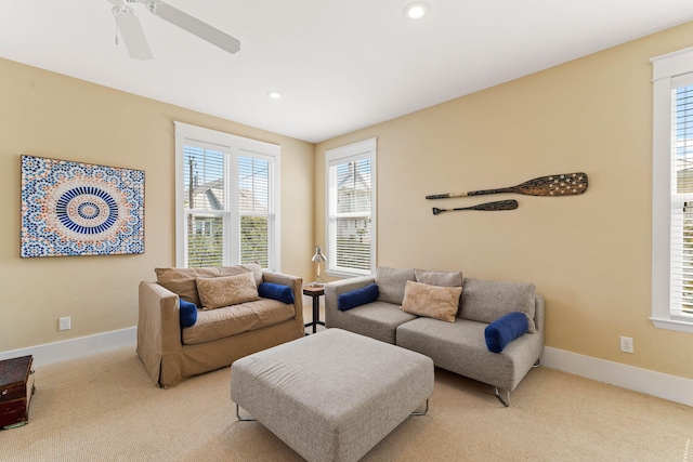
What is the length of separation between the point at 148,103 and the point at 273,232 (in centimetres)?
221

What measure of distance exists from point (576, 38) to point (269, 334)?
374 cm

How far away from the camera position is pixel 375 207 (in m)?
4.14

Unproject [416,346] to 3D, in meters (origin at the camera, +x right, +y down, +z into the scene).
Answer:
(0.61, 1.00, 2.56)

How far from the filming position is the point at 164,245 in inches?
138

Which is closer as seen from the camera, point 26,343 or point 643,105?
point 643,105

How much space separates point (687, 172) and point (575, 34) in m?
1.32

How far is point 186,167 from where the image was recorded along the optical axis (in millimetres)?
3701

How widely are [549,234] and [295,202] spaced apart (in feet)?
11.4

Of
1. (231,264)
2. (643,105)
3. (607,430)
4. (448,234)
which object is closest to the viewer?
(607,430)

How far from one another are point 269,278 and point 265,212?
126cm

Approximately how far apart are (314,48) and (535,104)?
2.11m

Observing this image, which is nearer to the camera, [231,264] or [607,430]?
[607,430]

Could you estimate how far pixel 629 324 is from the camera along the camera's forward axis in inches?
92.7

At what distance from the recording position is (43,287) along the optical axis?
2.81 meters

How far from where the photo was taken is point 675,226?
7.23 feet

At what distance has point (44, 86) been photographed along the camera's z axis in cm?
278

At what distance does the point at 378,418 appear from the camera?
155cm

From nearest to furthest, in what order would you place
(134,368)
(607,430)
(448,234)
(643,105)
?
(607,430), (643,105), (134,368), (448,234)

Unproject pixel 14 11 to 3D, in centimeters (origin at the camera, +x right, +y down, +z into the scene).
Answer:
(-226, -150, 201)

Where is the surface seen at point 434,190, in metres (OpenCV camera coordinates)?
(1.06, -0.48, 3.54)

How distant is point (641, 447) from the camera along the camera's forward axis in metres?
1.73

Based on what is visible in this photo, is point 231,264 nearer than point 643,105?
No
